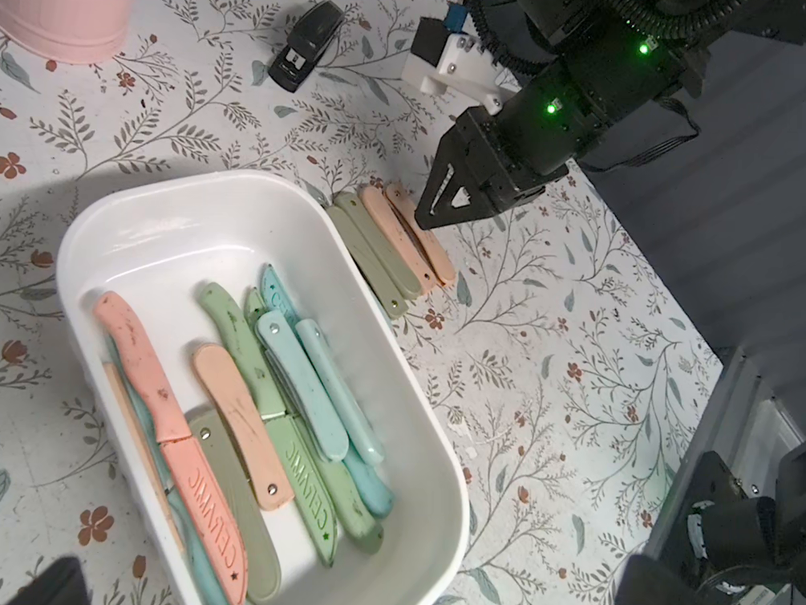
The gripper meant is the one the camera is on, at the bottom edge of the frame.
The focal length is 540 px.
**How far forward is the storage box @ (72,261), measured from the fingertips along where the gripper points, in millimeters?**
169

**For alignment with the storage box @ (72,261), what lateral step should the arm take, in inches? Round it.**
left: 5

